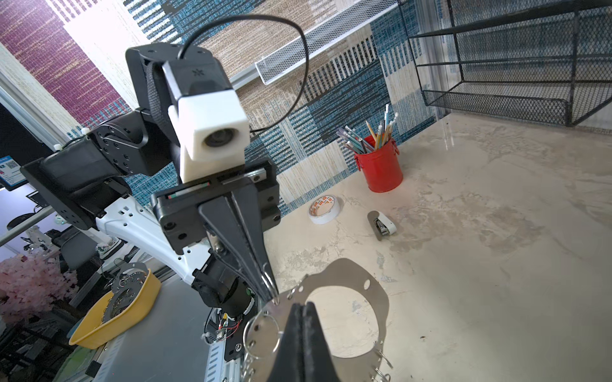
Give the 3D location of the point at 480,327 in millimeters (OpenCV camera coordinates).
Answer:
(229, 166, 276)

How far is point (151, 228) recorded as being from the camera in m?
0.387

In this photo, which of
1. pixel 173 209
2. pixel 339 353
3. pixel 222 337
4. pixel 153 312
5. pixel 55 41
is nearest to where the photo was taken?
pixel 173 209

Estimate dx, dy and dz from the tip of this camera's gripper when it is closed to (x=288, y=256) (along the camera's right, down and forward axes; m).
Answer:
(-0.037, 0.113, 0.462)

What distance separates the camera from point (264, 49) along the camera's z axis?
1.893 feet

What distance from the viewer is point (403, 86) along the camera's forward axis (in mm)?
692

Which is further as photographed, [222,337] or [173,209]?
[222,337]

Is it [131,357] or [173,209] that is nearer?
[173,209]

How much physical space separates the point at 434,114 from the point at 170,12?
827 mm

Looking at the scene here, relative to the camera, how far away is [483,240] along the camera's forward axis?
35.2 cm

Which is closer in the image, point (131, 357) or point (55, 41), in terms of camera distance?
point (55, 41)

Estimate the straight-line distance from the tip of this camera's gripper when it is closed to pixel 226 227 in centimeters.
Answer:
8.6

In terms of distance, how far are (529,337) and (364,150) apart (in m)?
0.371

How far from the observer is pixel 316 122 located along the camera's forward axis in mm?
683

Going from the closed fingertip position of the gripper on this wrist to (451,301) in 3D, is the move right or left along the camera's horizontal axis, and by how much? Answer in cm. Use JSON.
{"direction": "right", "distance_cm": 21.5}

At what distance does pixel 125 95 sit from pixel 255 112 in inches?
13.03

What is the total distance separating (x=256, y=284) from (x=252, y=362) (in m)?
0.040

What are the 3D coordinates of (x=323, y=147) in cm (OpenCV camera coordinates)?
(7.0, -12.9, 71.9)

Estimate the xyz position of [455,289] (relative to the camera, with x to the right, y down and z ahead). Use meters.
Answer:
(0.228, 0.140, 0.320)

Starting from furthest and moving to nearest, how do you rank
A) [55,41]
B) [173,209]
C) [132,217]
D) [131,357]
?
[131,357]
[55,41]
[132,217]
[173,209]

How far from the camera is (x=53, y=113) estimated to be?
54.3cm

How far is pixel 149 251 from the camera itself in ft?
1.273

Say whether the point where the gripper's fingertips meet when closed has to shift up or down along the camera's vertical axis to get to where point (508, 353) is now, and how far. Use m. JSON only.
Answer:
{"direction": "down", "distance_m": 0.127}

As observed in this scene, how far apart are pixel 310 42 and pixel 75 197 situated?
1.898 feet

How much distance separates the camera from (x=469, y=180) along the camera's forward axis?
45.6 cm

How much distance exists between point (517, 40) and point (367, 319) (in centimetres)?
61.7

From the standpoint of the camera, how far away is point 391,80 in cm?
67.6
